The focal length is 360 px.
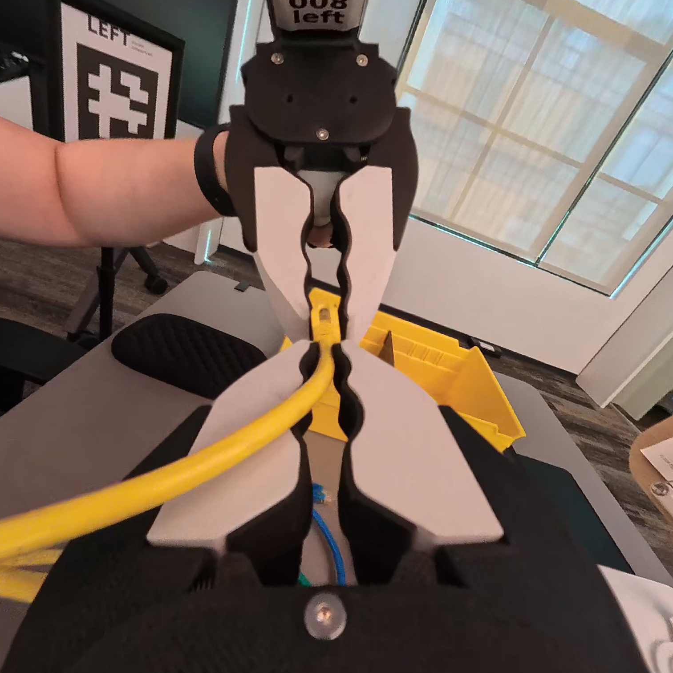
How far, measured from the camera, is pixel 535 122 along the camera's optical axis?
2589mm

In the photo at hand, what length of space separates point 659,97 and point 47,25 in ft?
10.991

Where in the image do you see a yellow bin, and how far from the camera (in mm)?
(449, 369), 592 mm

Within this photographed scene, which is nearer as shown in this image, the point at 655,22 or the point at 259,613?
the point at 259,613

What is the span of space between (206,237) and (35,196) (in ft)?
7.795

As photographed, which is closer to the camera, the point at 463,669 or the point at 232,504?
the point at 463,669

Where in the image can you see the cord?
[181,475]

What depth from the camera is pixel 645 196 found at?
2.748 m

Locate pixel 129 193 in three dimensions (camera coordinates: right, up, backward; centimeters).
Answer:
(-17.9, 12.0, -31.6)

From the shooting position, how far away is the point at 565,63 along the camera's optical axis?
2.460 metres

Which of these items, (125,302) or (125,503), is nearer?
(125,503)

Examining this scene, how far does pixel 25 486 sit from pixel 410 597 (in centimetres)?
34.3

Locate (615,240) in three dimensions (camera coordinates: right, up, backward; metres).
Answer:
(2.142, 0.716, -2.878)

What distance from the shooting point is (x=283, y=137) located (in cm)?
17.5

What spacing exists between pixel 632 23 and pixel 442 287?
185.3 centimetres

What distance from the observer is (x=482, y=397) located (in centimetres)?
50.0

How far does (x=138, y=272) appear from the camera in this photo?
2176 millimetres

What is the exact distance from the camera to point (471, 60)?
246.6 centimetres

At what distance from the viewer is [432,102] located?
256.3 cm
